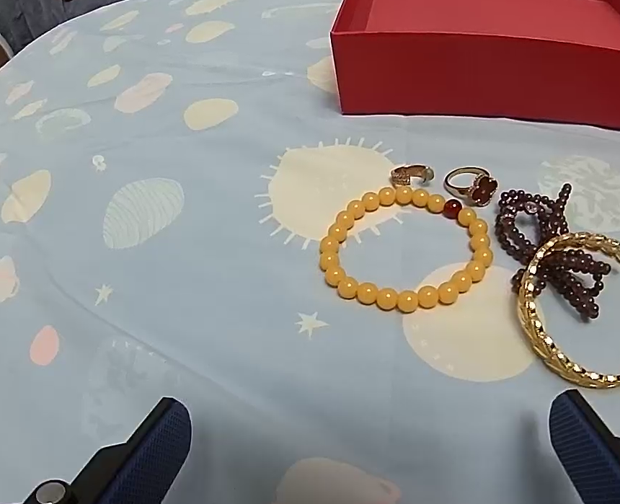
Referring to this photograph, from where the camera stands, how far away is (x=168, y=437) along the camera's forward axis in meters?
0.10

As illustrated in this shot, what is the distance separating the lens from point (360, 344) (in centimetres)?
14.8

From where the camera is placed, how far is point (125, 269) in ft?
0.62

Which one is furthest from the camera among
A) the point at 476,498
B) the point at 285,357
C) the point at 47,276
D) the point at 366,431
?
the point at 47,276

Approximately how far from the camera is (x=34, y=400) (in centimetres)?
15.4

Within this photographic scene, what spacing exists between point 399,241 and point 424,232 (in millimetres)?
11

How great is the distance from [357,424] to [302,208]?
9.7 cm

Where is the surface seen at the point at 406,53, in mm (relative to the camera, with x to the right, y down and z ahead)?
(44, -94, 192)

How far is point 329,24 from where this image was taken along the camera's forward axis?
31.9 centimetres

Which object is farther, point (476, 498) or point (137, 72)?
point (137, 72)

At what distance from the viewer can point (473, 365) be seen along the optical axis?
0.14 metres

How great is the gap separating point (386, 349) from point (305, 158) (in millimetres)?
108

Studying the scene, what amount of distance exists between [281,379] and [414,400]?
0.04 meters

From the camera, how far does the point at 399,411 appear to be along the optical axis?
130mm

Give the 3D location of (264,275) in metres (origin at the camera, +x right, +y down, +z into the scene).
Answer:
(-0.018, 0.009, 0.173)

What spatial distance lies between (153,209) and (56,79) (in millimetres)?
289

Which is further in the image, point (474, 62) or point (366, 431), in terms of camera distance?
point (474, 62)

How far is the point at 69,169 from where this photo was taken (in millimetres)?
251

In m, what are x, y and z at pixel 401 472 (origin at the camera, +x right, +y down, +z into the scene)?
(0.026, 0.065, 0.118)

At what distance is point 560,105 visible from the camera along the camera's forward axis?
19.4cm

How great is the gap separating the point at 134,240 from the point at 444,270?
0.14m

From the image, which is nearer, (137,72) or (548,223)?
(548,223)

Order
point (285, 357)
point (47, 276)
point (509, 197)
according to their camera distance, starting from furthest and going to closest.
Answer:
point (47, 276), point (509, 197), point (285, 357)
